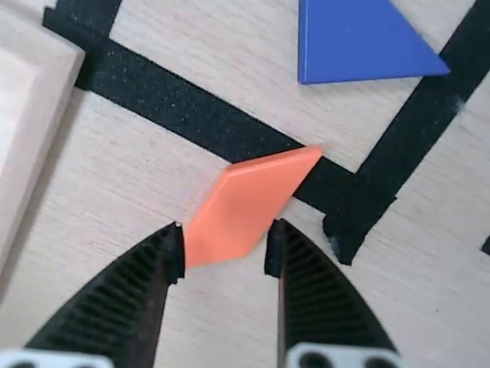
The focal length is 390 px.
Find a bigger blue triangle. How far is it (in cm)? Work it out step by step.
Location: (354, 27)
Opposite edges: (298, 35), (420, 35)
Size in the image = 420 - 298 = 122 px
Physical size ≈ 3.7 cm
Depth = focal length * physical size / size in the image = 390 * 3.7 / 122 = 11.8 cm
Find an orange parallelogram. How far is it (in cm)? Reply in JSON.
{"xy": [247, 204], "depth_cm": 14.3}
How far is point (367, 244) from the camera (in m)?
0.15
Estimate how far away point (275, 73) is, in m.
0.13
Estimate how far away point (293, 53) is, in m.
0.13
